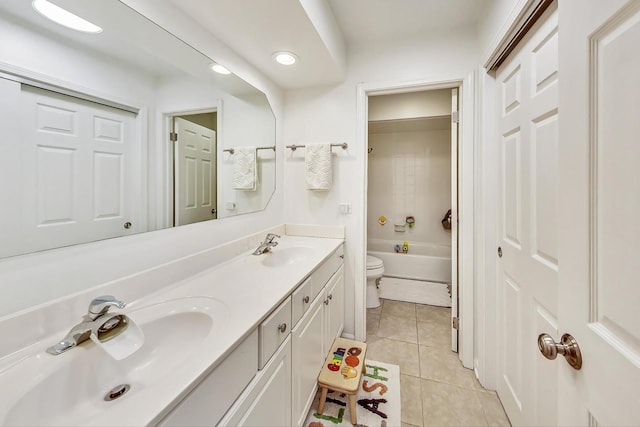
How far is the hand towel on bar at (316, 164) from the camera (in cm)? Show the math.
Edge pixels: (317, 143), (319, 190)
True size ≈ 36.0 cm
Size in the image = √((319 − 317)² + (190 − 143)²) = 47 px
Focal length ≈ 250 px
Depth = focal length × true size / size in the image = 250 × 36.0 / 47 = 191.5 cm
